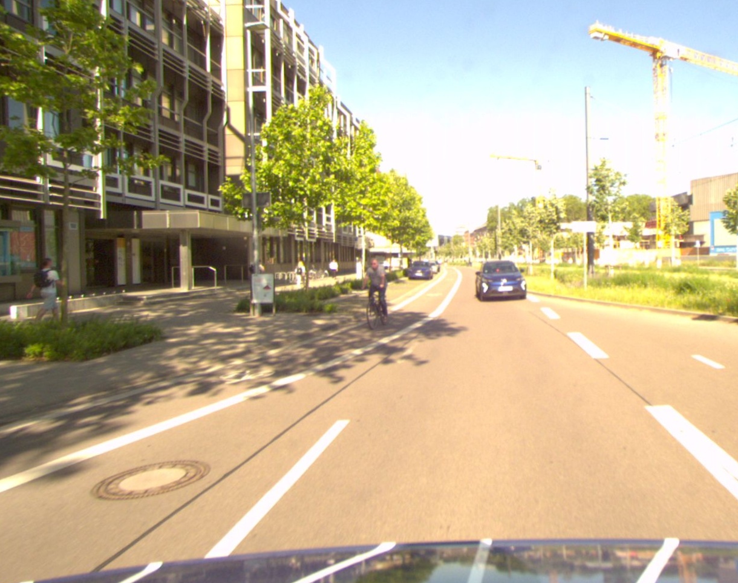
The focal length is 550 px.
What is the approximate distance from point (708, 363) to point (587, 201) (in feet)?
55.1

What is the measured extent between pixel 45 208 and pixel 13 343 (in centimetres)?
1095

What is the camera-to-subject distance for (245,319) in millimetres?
17446

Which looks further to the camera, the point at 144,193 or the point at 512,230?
the point at 512,230

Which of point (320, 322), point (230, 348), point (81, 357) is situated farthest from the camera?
point (320, 322)

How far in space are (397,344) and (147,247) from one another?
25016mm

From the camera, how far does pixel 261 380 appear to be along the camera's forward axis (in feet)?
30.2

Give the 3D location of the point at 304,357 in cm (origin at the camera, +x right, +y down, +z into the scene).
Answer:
(-106, 124, 1116)

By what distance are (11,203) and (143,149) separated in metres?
13.4

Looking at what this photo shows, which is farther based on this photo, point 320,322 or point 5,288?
point 5,288

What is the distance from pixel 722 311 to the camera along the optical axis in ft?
38.5

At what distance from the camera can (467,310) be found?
719 inches

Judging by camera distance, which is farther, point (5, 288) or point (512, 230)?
point (512, 230)

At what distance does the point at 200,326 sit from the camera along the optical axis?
52.5 feet

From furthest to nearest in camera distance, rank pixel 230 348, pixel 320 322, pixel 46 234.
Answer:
pixel 46 234 → pixel 320 322 → pixel 230 348

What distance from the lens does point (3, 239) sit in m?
19.6

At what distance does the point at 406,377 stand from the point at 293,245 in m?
36.3

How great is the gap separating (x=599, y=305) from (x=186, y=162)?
26.3 m

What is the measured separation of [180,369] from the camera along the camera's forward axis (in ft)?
34.5

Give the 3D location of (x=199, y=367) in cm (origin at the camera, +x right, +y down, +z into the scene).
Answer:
(-277, 130, 1062)

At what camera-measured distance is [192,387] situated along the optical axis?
360 inches

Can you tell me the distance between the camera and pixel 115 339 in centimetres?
1210

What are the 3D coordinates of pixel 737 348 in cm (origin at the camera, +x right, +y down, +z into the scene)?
(645, 102, 853)
